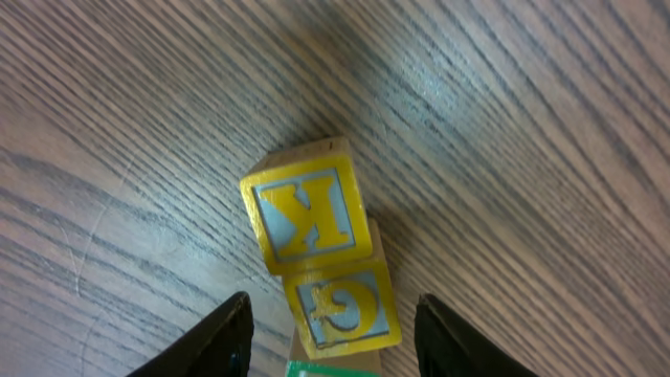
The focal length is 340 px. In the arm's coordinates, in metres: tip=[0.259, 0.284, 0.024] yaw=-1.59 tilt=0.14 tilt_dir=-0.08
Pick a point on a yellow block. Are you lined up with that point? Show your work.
Yellow block: pixel (298, 187)
Going straight down, the gripper lands at: (331, 309)
Error right in the picture ~ -0.009 m
Error up in the picture ~ 0.036 m
Picture right, in the arm's axes = (cos(yaw), sin(yaw)) = (cos(-1.59), sin(-1.59)) = (-0.019, -1.000)
Picture up, in the arm's axes = (-sin(yaw), cos(yaw)) = (1.000, -0.019)
Move = error right * picture right + error up * picture up = -0.009 * (-0.019, -1.000) + 0.036 * (1.000, -0.019) = (0.036, 0.008) m
New position = tip + move = (0.259, 0.284) + (0.036, 0.008) = (0.295, 0.292) m
Distance to move = sqrt(0.036**2 + 0.008**2) = 0.037 m
Lined up (within 0.02 m)? 0.037 >= 0.02, so no
